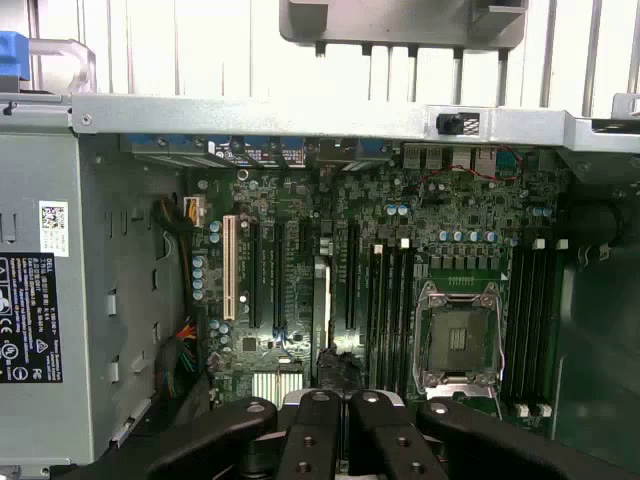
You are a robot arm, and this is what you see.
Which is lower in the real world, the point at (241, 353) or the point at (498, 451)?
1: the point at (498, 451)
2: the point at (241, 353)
2: the point at (241, 353)
